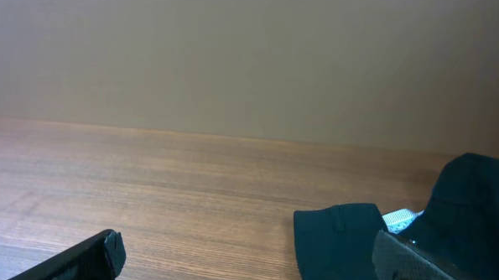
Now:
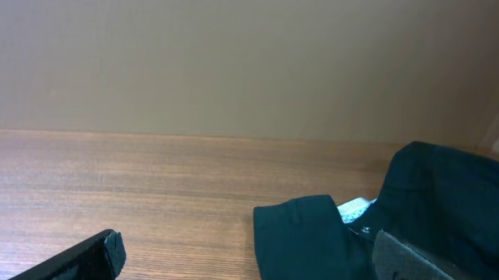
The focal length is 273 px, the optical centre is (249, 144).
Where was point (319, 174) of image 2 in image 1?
[359, 182]
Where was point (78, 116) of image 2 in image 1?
[124, 112]
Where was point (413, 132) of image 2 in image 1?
[464, 143]
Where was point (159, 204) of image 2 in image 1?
[200, 202]
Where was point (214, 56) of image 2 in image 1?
[256, 58]
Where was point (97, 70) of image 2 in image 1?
[145, 69]
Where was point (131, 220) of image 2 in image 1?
[173, 215]
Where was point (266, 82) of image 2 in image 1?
[307, 85]
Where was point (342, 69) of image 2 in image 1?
[388, 74]
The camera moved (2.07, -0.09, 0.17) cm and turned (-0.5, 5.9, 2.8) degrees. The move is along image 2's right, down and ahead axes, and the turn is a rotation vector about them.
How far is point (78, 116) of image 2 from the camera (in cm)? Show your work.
Match in image 1: (124, 112)
Lens distortion: small
Without the rotation = (124, 112) rotated by (0.5, -5.9, -2.8) degrees = (86, 115)
Shift in x = 86 - 78 = 8 px, too small to triangulate
Depth: about 61.9 cm
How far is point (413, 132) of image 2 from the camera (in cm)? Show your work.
Match in image 1: (464, 143)
Lens distortion: small
Without the rotation = (464, 143) rotated by (0.5, -5.9, -2.8) degrees = (421, 132)
Shift in x = 421 - 413 = 8 px, too small to triangulate
Depth: about 61.4 cm
